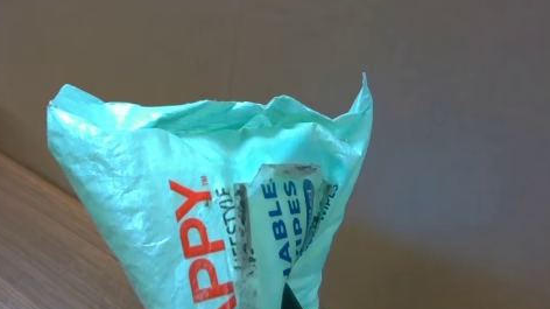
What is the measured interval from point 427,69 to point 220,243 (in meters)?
0.14

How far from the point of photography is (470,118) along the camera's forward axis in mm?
177

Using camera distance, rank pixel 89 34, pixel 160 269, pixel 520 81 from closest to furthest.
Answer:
pixel 160 269
pixel 520 81
pixel 89 34

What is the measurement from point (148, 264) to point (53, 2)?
0.29m

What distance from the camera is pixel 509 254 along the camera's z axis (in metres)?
0.20

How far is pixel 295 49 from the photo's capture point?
20.1 centimetres

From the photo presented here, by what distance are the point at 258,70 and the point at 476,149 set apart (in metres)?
0.12

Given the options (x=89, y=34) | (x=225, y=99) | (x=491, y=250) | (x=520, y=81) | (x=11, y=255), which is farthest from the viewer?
(x=11, y=255)

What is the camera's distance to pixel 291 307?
7.5 centimetres

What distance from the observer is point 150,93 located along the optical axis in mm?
263

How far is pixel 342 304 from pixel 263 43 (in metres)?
0.18

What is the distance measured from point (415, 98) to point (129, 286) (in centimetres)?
25.3

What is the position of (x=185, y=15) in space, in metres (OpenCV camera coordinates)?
(-0.053, -0.083, 0.223)

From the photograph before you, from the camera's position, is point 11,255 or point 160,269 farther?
point 11,255

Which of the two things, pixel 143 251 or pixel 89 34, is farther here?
pixel 89 34

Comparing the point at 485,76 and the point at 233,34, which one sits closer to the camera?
the point at 485,76

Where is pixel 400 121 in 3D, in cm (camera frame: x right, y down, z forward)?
(6.1, -1.6, 19.2)

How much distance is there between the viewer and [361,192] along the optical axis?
218 mm

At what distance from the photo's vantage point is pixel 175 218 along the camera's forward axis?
0.07 meters

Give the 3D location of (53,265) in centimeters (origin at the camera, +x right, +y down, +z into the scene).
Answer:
(-18.4, 9.2, 29.6)

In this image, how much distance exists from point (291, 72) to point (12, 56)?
0.915ft

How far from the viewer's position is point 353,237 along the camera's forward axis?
0.23 meters

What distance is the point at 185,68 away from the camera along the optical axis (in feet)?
0.78
